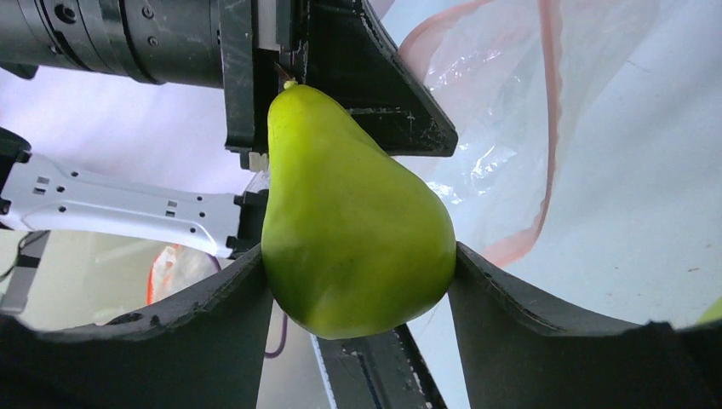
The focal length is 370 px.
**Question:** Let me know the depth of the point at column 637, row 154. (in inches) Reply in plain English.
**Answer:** Relative to the camera, the point at column 637, row 154 sits at a depth of 11 inches.

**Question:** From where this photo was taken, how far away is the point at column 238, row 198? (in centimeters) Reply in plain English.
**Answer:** The distance between the lens and the point at column 238, row 198 is 40 centimeters.

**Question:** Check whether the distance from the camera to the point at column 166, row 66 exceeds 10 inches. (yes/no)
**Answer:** no

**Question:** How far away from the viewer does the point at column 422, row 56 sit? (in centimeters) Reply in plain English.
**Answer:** In this image, the depth of the point at column 422, row 56 is roughly 16 centimeters.

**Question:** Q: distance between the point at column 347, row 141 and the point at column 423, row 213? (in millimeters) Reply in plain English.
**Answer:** The distance separating the point at column 347, row 141 and the point at column 423, row 213 is roughly 32 millimeters.

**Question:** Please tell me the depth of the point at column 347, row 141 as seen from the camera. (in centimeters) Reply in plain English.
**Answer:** The camera sees the point at column 347, row 141 at a depth of 11 centimeters.

